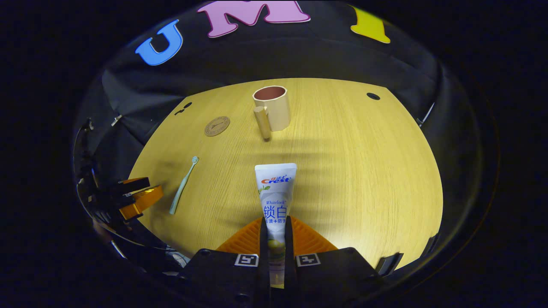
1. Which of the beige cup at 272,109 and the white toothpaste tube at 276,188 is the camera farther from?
The beige cup.
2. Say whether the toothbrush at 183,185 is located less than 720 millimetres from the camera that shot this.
Yep.
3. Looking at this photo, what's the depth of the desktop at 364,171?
237 millimetres.
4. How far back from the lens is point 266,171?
152 millimetres.
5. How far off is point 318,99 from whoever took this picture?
396 millimetres.
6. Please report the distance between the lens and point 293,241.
86 millimetres.
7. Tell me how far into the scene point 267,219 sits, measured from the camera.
124 millimetres.
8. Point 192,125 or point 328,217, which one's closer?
Point 328,217.
